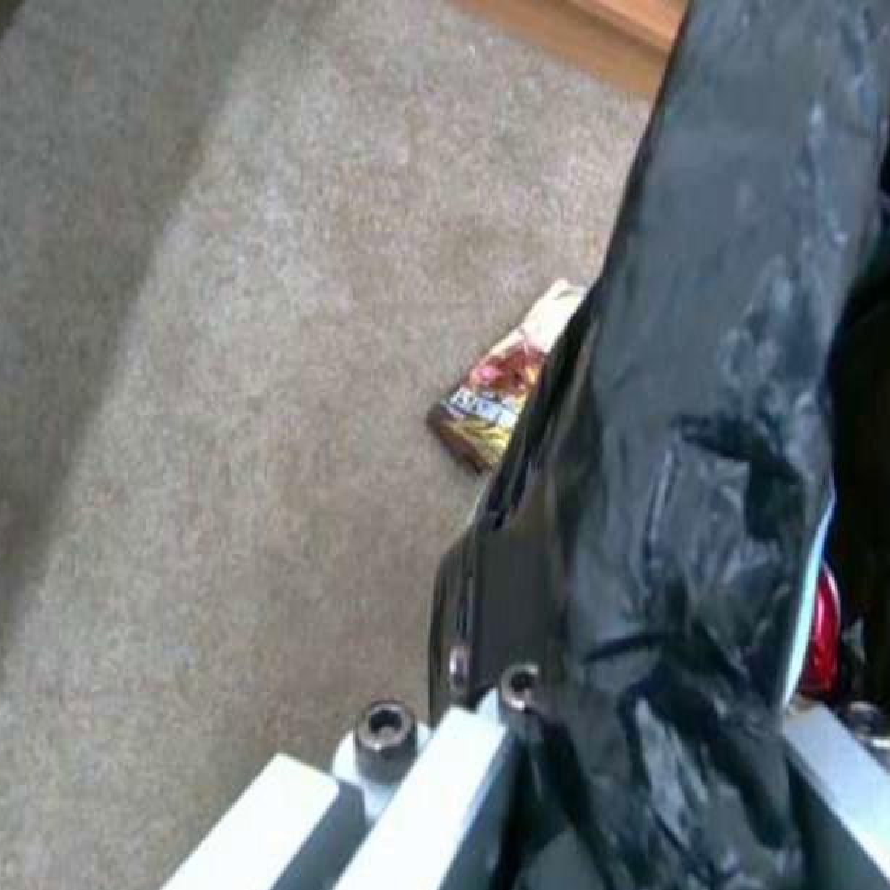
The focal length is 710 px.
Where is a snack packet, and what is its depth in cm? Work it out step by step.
Location: (494, 395)
Opposite edges: (457, 455), (535, 301)
Size in pixels = √((535 - 457)² + (455 - 301)²) = 173 px
Real size ≈ 14.0 cm
Distance from the camera = focal length × real size / size in pixels = 710 × 14.0 / 173 = 57.5 cm
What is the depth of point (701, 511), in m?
0.076
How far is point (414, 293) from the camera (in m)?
0.606
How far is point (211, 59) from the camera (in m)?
0.612
